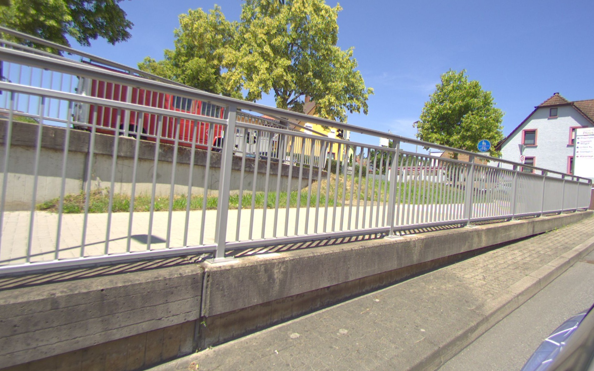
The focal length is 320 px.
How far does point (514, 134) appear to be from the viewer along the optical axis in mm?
34956

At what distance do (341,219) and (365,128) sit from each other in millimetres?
2603

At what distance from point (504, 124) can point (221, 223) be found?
2144 cm

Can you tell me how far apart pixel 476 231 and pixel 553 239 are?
12.1ft

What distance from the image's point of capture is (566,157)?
104 feet

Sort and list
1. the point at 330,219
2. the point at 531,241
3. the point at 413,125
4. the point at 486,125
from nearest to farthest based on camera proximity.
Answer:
the point at 330,219 < the point at 531,241 < the point at 486,125 < the point at 413,125

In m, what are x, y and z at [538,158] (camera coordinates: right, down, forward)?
(24.95, -2.72, 33.28)

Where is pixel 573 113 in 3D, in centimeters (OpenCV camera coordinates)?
(2696, -680, 3135)

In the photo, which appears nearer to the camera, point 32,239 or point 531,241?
point 32,239

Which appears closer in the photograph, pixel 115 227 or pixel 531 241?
pixel 115 227

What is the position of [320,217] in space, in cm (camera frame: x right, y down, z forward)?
(44, 58, 611)

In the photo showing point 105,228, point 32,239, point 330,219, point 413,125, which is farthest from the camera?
point 413,125

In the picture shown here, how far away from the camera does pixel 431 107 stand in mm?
22819

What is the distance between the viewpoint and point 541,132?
109 ft

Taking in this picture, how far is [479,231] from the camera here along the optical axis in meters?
5.66

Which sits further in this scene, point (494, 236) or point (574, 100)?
point (574, 100)

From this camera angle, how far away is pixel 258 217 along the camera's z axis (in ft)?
18.6

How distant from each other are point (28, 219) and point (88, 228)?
1049 mm

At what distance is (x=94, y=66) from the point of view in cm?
198

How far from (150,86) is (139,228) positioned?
2.45 m

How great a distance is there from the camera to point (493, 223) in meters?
6.19

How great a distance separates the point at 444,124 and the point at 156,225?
22.2m

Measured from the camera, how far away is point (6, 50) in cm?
172
